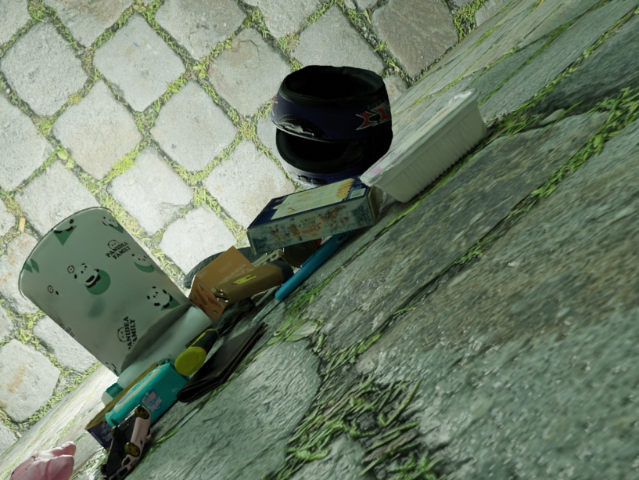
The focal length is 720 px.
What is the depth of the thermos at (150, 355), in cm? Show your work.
Opposite edges: (102, 403), (204, 312)
Actual size across the view ≈ 22.8 cm
Size in pixels = sqrt((204 - 102)^2 + (403 - 312)^2) = 137 px
Depth = focal length * actual size / size in pixels = 720 * 22.8 / 137 = 119.8 cm
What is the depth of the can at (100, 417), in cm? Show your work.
Opposite edges: (156, 362), (104, 447)
Actual size across the view ≈ 15.3 cm
Size in pixels = sqrt((156 - 104)^2 + (447 - 362)^2) = 100 px
Depth = focal length * actual size / size in pixels = 720 * 15.3 / 100 = 110.2 cm
